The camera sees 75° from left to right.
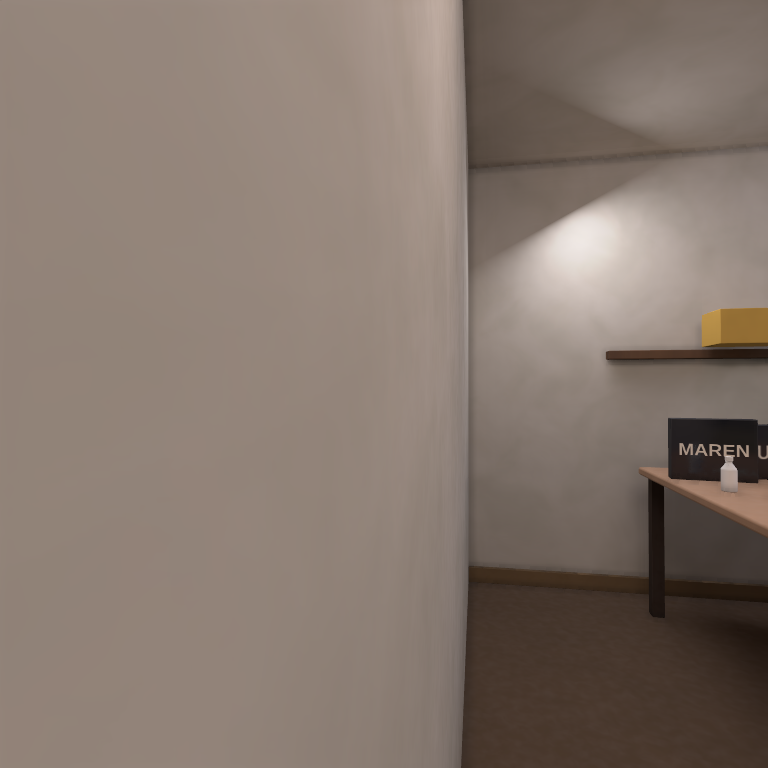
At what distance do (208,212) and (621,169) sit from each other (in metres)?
3.44

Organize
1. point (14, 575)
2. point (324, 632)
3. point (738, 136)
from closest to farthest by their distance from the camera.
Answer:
point (14, 575)
point (324, 632)
point (738, 136)

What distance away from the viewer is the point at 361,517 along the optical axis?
0.21m

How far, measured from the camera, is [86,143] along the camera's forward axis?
0.199ft

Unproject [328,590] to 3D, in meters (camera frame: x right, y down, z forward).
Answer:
(-0.018, 0.066, 0.160)

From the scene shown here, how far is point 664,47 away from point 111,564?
2.66 metres

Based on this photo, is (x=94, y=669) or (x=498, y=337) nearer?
(x=94, y=669)

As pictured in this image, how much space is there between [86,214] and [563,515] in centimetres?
322.8

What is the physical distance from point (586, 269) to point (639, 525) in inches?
60.38

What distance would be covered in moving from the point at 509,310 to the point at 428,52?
2.66 metres

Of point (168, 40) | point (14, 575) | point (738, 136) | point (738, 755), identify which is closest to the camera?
point (14, 575)

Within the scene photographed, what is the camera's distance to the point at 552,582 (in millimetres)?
2960

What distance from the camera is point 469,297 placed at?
122.22 inches

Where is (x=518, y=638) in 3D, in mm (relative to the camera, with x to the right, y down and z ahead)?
(633, 1197, 2350)

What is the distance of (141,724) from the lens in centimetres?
7.1

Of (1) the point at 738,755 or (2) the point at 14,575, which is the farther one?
(1) the point at 738,755

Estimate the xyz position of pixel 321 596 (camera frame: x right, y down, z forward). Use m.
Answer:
(-0.019, 0.065, 0.153)

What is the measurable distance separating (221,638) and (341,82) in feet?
0.57

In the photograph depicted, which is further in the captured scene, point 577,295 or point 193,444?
point 577,295

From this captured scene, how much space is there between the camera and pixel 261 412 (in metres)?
0.11

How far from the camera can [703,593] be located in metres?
2.81

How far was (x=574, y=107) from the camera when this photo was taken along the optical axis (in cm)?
244.1

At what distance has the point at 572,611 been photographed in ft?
8.66
